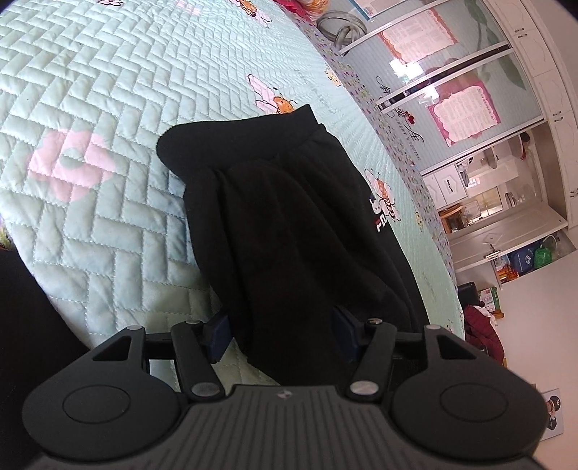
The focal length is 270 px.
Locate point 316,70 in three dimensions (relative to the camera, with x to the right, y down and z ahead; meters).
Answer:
(0.085, -0.464, 0.603)

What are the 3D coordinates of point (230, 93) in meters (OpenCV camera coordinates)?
(-0.061, -0.170, 0.262)

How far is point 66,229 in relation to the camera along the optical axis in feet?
0.330

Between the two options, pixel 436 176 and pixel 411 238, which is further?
pixel 436 176

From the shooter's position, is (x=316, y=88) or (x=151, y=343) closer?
(x=151, y=343)

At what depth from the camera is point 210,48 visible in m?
0.269

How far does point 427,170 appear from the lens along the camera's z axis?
7.304 ft

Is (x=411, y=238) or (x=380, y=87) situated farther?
(x=380, y=87)

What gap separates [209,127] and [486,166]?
3251 mm

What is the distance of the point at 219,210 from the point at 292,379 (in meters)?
0.112

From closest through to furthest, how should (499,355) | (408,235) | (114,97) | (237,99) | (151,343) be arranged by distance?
(151,343)
(114,97)
(237,99)
(408,235)
(499,355)

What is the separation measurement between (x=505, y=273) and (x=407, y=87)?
2.162 meters

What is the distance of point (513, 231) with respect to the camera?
7.269ft

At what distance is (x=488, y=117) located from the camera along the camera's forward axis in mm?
1686

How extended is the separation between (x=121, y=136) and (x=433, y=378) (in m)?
0.201

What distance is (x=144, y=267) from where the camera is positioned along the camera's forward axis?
0.432ft

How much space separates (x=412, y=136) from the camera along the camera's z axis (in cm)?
211.9

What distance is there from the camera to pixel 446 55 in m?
1.575

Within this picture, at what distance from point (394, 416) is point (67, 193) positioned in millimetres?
164

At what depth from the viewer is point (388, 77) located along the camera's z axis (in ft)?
6.301

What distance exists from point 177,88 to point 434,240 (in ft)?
3.867

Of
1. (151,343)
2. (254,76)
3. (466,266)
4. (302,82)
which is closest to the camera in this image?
(151,343)

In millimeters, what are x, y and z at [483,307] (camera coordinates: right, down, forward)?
(1613, 507, 1702)
